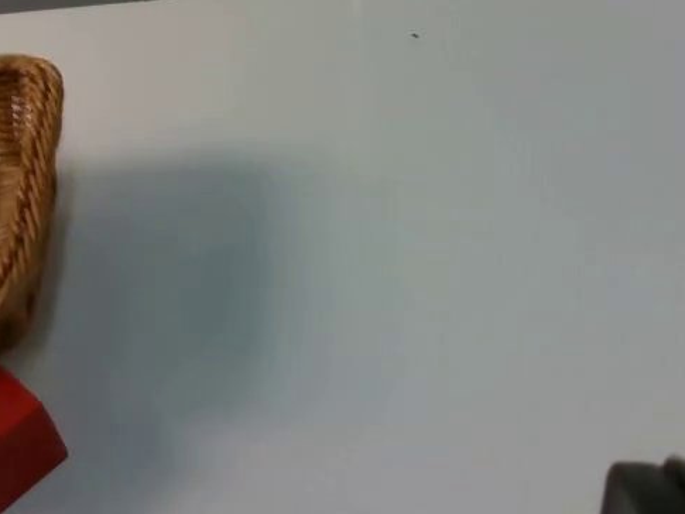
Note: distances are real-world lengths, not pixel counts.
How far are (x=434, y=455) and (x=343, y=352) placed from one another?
8.0 cm

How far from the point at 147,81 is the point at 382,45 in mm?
181

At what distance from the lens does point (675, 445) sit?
1.404 feet

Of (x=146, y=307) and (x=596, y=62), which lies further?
(x=596, y=62)

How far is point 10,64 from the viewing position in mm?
537

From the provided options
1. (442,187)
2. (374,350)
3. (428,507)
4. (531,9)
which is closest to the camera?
(428,507)

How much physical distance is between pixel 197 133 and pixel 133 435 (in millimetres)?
246

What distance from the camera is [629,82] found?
629 mm

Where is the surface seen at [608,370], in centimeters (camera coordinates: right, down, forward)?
(14.1, 6.1, 46.0)

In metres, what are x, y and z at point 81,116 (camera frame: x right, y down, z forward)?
(-0.189, -0.102, 0.630)

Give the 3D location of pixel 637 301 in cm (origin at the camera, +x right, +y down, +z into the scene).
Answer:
(16.7, 2.5, 49.1)

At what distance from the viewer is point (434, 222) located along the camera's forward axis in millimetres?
542

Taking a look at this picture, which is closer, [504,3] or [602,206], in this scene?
[602,206]

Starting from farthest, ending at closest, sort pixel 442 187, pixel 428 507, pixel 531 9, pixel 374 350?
pixel 531 9
pixel 442 187
pixel 374 350
pixel 428 507

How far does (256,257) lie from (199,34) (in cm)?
25.3

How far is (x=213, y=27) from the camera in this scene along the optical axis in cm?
70.2

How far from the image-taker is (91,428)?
448 millimetres

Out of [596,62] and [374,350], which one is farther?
[596,62]

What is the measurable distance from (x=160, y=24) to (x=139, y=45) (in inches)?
1.28

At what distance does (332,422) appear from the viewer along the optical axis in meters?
0.444

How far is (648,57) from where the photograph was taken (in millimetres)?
649

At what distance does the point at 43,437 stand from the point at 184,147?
0.831ft

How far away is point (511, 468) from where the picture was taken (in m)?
0.422
